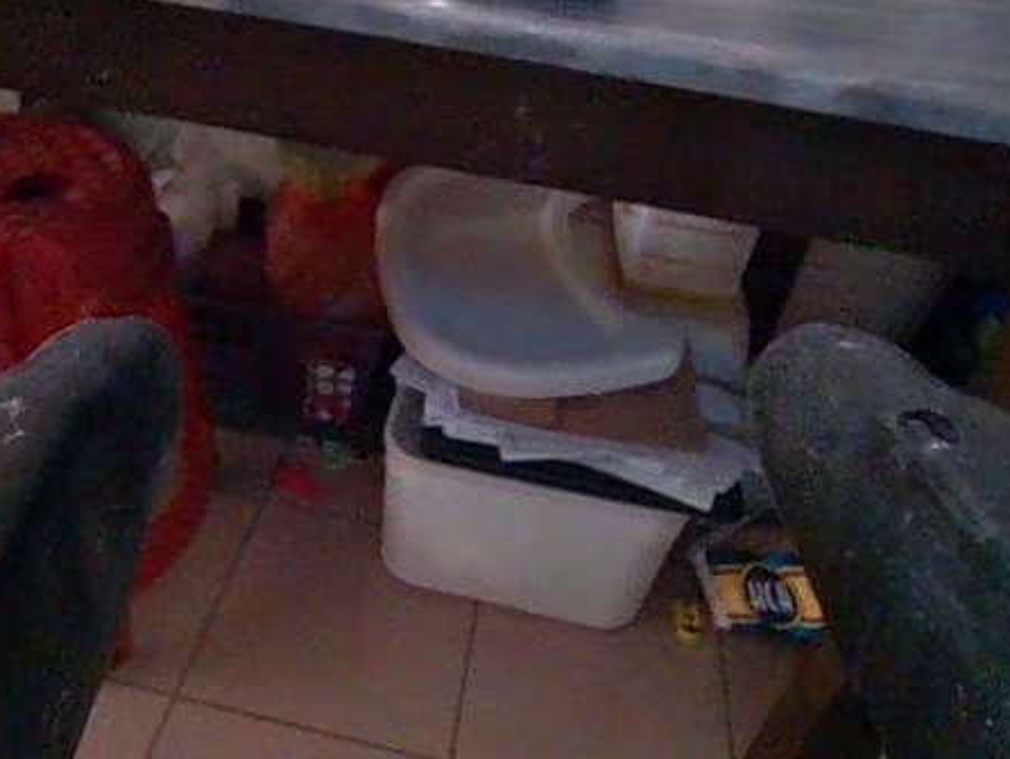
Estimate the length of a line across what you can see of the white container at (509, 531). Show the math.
Physical size ≈ 30.5 cm
Endpoints: (385, 475), (647, 594)
Size in the image = √((647 - 385)² + (594 - 475)²) = 288 px
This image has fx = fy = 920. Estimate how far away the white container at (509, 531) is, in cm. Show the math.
Distance = focal length × physical size / size in the image = 920 × 30.5 / 288 = 97.4 cm
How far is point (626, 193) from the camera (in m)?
0.507
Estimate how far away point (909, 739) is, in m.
0.073
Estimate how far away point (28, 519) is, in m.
0.065
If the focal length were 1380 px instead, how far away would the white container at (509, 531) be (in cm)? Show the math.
Distance = focal length × physical size / size in the image = 1380 × 30.5 / 288 = 146.1 cm
